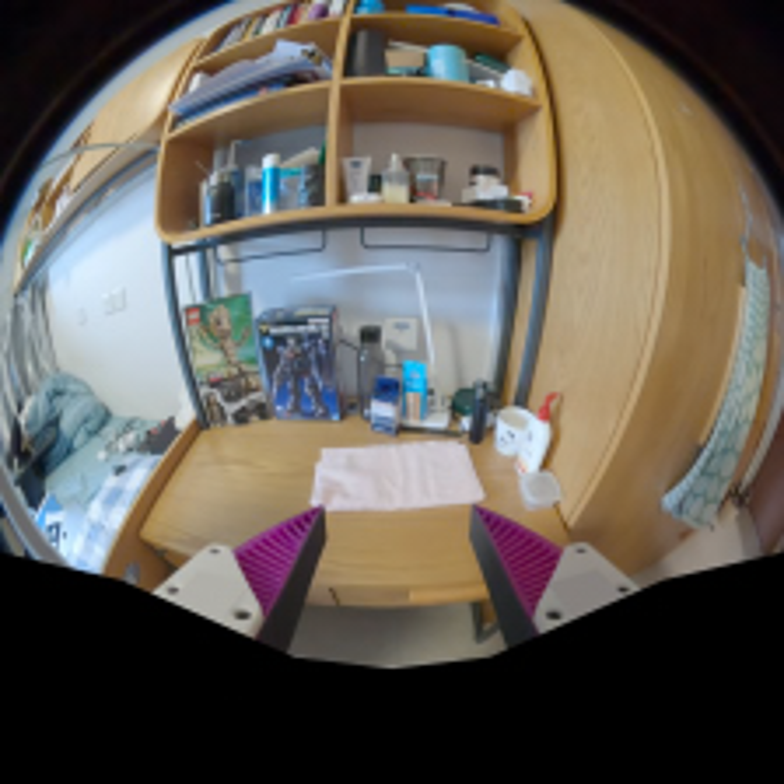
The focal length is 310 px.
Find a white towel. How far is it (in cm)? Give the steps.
Location: (400, 474)
Opposite edges: (316, 476), (477, 476)
Size in pixels = 477 - 316 = 161 px
Actual size ~ 35.7 cm
Distance = focal length * actual size / size in pixels = 310 * 35.7 / 161 = 68.7 cm
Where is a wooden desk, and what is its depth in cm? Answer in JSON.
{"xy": [246, 474], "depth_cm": 64.8}
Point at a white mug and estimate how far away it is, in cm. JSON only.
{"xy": [509, 432], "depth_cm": 66.6}
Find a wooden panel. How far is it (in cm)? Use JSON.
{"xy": [631, 316], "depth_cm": 33.1}
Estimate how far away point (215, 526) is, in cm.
50.5
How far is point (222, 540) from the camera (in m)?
0.478
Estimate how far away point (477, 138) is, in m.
0.572
